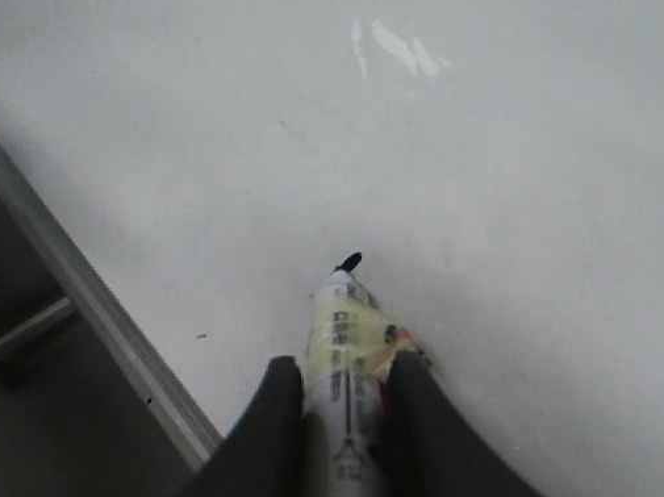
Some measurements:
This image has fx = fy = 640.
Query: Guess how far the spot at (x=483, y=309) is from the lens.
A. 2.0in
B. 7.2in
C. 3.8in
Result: B
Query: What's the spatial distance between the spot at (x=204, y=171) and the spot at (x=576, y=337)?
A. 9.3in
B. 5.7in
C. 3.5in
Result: B
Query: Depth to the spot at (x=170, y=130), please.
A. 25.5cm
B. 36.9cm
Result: A
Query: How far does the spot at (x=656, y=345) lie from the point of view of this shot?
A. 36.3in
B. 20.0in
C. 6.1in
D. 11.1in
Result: C
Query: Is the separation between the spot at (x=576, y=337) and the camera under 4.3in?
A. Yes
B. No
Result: B
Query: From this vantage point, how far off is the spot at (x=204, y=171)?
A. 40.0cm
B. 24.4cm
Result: B
